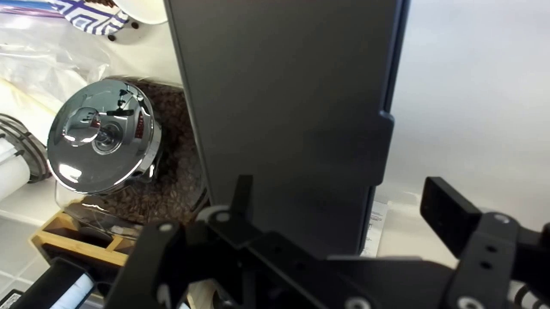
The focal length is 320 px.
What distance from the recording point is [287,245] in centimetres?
9.3

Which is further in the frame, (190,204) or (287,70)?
(190,204)

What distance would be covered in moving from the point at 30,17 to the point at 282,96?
0.455 m

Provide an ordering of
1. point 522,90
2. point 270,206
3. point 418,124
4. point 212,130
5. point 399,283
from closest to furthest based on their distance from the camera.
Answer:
1. point 399,283
2. point 212,130
3. point 270,206
4. point 522,90
5. point 418,124

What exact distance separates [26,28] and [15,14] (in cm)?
1.9

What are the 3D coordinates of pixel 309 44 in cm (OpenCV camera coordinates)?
(1.5, -5.4, 15.2)

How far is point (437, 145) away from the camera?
39.7cm

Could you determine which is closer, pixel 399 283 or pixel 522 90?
pixel 399 283

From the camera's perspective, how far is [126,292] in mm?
81

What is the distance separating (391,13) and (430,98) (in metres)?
0.265

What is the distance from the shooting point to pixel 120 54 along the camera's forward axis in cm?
46.0

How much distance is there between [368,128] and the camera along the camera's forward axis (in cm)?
16.9

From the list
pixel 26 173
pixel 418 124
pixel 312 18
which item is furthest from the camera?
pixel 26 173

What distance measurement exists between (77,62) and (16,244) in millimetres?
394

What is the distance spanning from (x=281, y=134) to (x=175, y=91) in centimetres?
23.4

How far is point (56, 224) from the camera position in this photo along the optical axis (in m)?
0.471

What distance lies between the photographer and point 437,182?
14.8 cm

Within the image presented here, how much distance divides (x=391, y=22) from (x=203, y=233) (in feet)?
0.383

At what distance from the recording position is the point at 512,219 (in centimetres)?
11.6

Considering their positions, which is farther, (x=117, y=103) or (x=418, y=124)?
(x=418, y=124)

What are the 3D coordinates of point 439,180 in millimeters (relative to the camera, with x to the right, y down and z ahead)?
(77, 12, 149)

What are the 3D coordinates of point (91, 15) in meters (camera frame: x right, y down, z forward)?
(-0.243, -0.184, 0.412)

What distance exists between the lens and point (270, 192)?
0.220m
